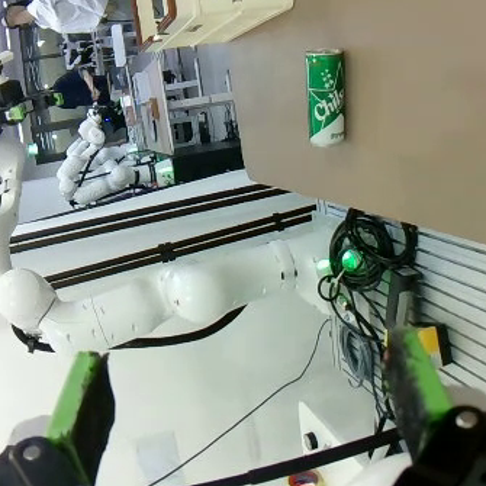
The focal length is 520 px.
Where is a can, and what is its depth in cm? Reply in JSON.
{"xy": [324, 63], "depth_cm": 69.4}
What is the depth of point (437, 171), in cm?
57.1
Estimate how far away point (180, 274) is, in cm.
95.5
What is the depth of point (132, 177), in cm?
329.1
